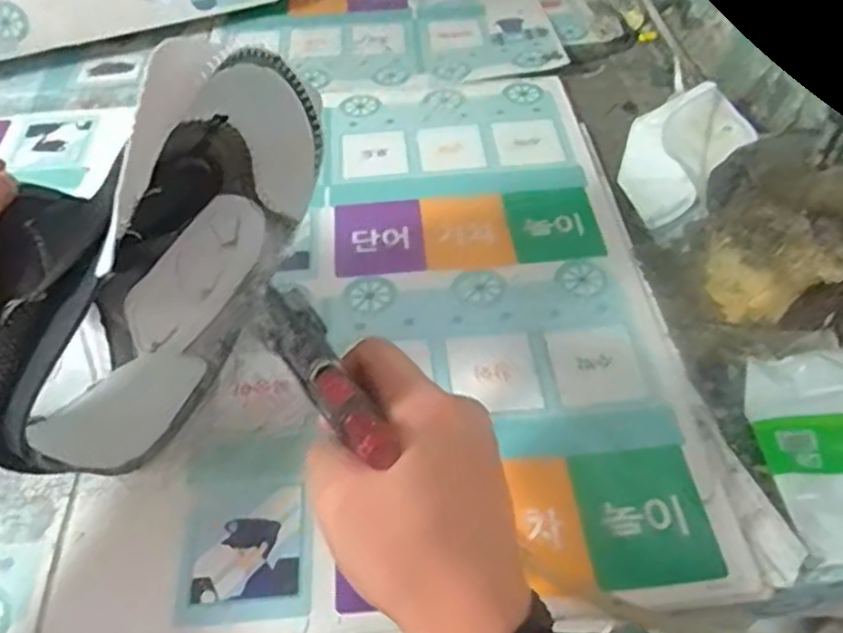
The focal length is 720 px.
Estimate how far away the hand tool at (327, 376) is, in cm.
29.8
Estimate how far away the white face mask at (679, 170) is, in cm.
61.0
